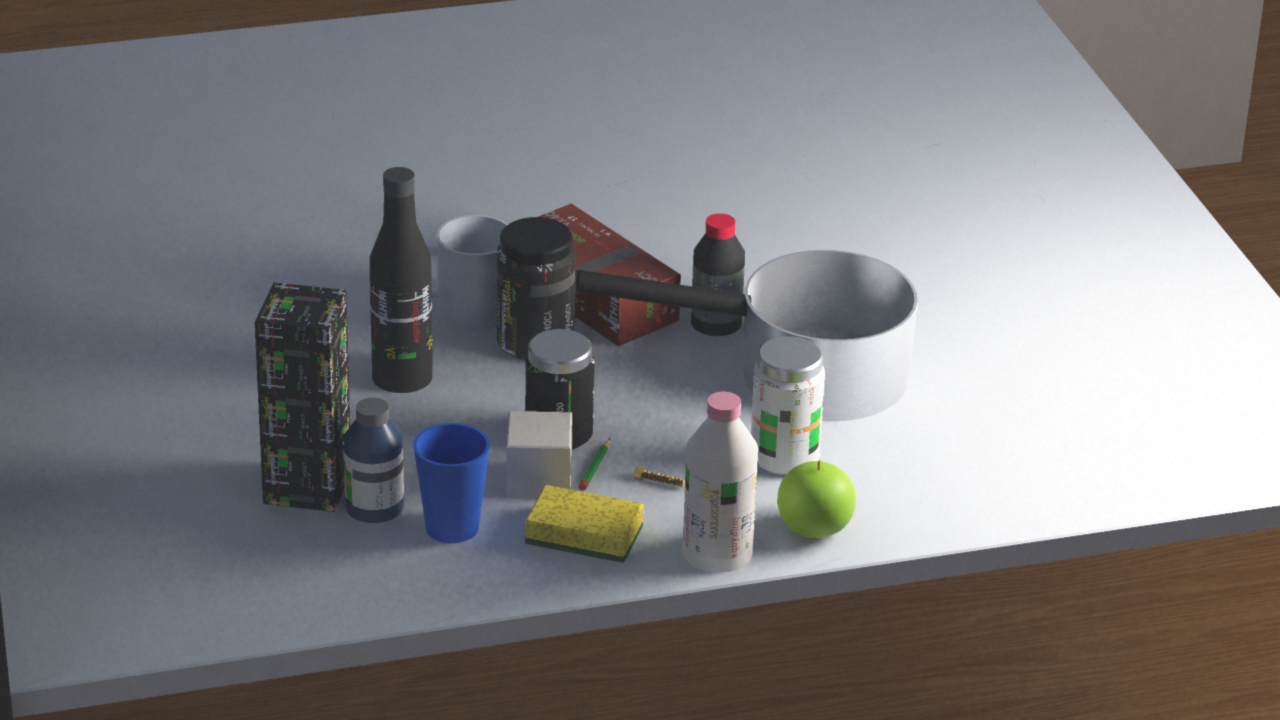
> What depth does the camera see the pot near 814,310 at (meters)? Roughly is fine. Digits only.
3.4
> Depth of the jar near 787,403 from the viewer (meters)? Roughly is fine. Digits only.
3.1
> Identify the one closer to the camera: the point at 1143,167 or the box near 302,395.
box near 302,395
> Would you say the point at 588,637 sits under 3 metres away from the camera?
No.
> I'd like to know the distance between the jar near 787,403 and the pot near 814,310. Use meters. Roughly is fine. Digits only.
0.3
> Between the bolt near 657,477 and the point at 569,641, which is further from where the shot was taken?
point at 569,641
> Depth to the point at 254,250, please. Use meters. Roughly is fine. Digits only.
3.5
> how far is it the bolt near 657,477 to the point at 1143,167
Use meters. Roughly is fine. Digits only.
0.8
